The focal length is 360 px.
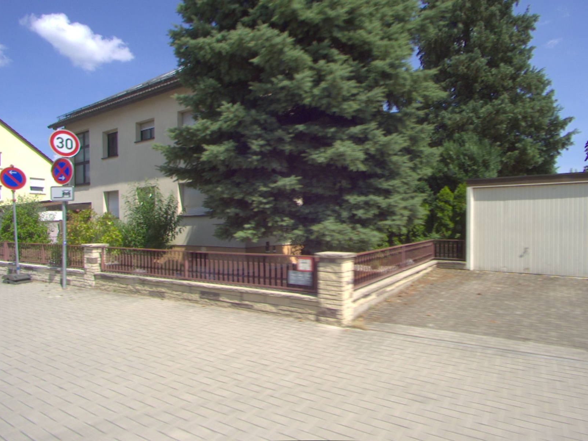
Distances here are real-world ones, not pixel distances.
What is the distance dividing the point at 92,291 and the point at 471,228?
9.40m

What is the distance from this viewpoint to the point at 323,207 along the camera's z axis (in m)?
6.76

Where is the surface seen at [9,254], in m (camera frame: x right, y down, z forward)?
(-8.66, 1.01, 11.54)

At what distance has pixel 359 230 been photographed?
6.58 m

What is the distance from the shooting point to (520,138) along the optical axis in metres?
13.2

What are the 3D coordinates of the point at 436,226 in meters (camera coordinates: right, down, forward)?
(4.74, 0.18, 11.74)

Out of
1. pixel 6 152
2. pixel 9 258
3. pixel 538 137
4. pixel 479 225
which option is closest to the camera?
pixel 479 225

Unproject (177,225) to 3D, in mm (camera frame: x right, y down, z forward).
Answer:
(-3974, 168, 12619)

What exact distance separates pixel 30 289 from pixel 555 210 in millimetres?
12600

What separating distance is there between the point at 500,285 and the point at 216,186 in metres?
6.44

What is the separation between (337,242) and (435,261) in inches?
196

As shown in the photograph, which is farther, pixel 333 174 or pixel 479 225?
pixel 479 225

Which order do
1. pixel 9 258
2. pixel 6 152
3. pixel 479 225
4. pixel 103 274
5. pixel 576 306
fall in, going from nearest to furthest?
pixel 576 306 < pixel 103 274 < pixel 479 225 < pixel 9 258 < pixel 6 152

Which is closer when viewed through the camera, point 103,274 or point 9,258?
point 103,274

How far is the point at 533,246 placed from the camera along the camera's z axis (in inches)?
336

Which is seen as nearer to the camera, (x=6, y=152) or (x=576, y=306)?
(x=576, y=306)

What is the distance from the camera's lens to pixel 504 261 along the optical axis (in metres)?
8.93

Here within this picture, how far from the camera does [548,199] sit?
8377 millimetres

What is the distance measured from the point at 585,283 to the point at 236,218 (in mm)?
7626

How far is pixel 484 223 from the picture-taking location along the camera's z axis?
9196mm

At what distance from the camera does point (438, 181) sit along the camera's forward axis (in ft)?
41.0

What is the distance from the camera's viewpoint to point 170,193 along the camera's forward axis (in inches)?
587

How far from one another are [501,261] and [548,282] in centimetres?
145
